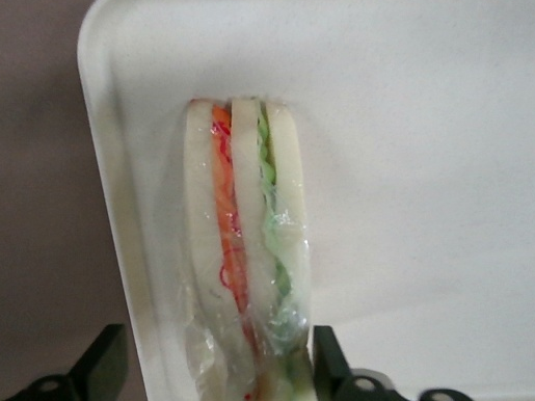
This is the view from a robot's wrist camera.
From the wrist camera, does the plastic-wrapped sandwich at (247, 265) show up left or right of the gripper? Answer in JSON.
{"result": "right"}
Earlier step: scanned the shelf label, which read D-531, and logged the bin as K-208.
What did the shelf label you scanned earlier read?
The shelf label read D-531.
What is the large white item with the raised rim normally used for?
It is a tray, normally used for holding or carrying items.
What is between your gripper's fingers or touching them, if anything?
The wrapped sandwich
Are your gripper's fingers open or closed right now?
Open
